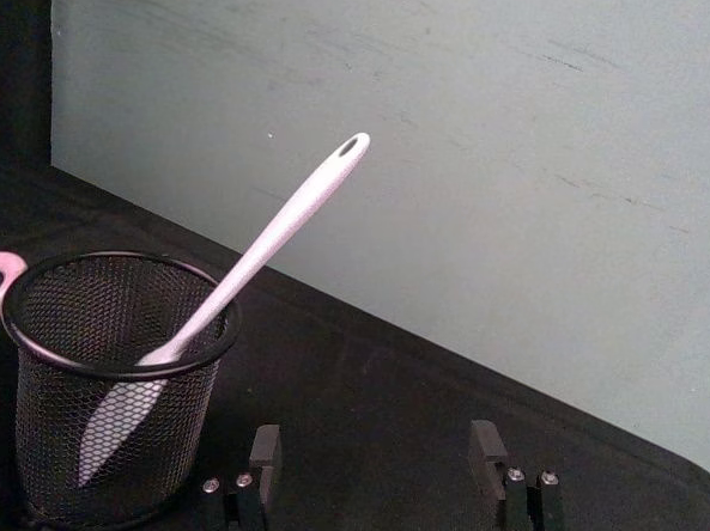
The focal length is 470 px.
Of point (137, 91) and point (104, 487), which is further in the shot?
point (137, 91)

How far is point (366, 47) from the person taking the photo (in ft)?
2.139

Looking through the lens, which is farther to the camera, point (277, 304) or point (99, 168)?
point (99, 168)

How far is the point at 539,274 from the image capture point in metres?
0.700

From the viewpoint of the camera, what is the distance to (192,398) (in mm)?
204

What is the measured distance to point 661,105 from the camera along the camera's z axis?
585 mm

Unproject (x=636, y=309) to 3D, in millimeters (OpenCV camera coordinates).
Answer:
(402, 63, 679)

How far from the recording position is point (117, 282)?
0.750 feet

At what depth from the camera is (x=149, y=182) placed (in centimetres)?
83.4

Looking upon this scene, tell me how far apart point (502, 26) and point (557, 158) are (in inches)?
7.27

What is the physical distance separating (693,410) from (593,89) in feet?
1.638

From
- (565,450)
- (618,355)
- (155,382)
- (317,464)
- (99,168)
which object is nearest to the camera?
(155,382)

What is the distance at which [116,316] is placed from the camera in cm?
23.5

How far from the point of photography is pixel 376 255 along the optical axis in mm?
760

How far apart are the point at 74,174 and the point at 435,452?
854 millimetres

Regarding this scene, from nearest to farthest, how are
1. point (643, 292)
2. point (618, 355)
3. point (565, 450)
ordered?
point (565, 450)
point (643, 292)
point (618, 355)

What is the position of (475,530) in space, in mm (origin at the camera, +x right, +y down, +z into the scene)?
(72, 159, 282)

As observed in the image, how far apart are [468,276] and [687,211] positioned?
0.295 meters

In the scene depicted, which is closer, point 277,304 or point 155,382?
point 155,382

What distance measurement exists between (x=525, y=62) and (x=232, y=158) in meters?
0.458

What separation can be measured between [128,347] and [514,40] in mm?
584

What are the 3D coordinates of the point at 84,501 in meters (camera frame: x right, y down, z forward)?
(-0.121, 0.106, 0.206)

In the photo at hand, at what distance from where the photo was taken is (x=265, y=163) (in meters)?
0.757
